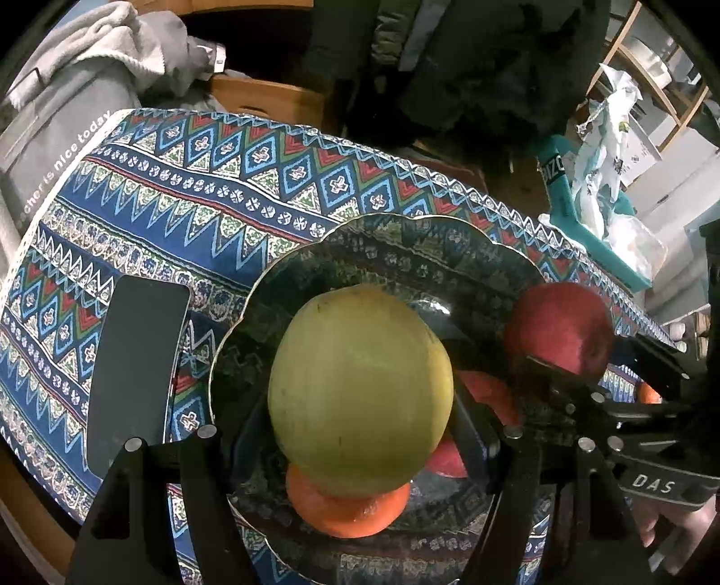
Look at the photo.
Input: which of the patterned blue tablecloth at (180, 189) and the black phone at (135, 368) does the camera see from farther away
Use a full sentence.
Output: Of the pair the patterned blue tablecloth at (180, 189) and the black phone at (135, 368), the one farther out is the patterned blue tablecloth.
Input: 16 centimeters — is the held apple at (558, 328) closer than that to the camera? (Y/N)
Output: Y
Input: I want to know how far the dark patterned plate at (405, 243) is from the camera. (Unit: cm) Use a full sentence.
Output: In camera coordinates, the dark patterned plate at (405, 243) has a depth of 20.6 centimeters.
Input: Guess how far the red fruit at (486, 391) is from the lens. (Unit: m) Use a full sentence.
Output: The camera is separated from the red fruit at (486, 391) by 0.140 meters.
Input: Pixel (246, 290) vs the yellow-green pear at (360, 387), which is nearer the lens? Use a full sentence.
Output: Measured from the camera, the closer of pixel (246, 290) and the yellow-green pear at (360, 387) is the yellow-green pear at (360, 387).
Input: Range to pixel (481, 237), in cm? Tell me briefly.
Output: The depth of pixel (481, 237) is 17.3 centimeters.
